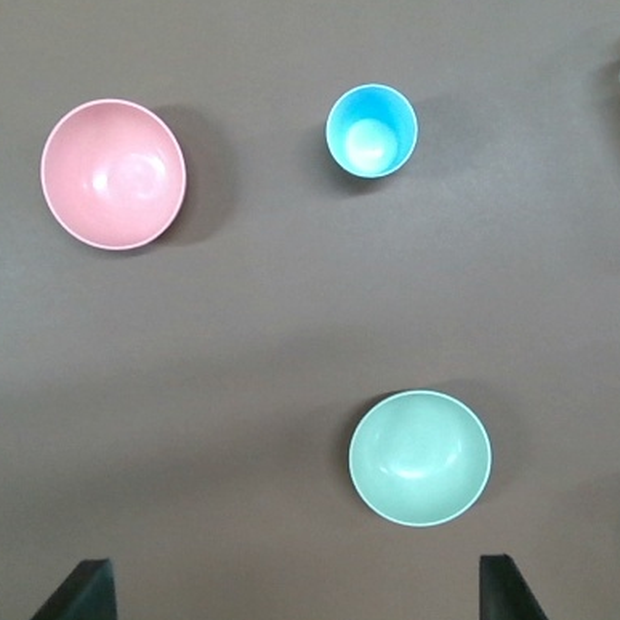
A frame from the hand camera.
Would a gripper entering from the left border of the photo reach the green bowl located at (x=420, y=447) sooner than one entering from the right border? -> no
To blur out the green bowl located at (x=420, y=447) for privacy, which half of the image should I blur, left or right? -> right
